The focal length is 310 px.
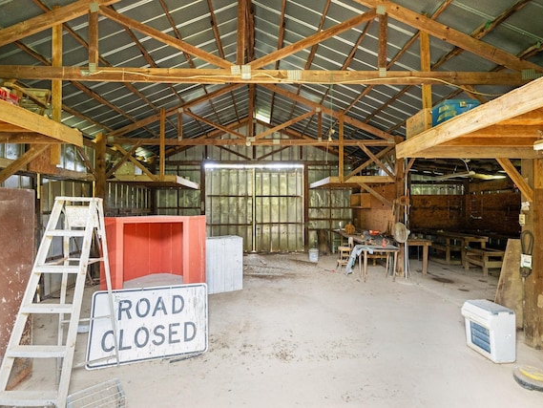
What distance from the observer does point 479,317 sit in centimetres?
402

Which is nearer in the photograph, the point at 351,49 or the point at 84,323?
the point at 84,323

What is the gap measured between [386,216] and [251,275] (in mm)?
5113

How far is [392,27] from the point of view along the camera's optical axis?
512 centimetres

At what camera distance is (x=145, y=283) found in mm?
5240

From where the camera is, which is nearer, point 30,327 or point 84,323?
point 30,327

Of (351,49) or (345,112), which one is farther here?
(345,112)

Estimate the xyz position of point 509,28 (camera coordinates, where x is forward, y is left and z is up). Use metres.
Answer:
(4.21, -3.21, 2.38)

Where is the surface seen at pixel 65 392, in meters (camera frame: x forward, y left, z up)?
(2.54, 1.73, -1.58)

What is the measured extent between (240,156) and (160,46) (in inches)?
289

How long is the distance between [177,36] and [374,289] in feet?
22.8

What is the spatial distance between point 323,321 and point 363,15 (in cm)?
496

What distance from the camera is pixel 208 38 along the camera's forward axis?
669cm

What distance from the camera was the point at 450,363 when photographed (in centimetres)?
388

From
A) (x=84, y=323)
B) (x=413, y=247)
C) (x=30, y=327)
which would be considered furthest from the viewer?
(x=413, y=247)

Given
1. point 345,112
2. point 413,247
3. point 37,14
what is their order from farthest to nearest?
point 413,247 > point 345,112 > point 37,14

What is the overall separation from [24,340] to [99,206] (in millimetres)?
1643

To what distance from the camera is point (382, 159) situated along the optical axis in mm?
11519

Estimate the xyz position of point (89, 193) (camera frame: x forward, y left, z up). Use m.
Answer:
(8.41, 5.06, 0.29)

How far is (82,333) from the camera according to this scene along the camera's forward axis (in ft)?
15.2

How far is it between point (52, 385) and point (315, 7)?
676 cm

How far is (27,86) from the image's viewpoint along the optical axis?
17.9 feet

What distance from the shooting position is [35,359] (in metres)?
3.88
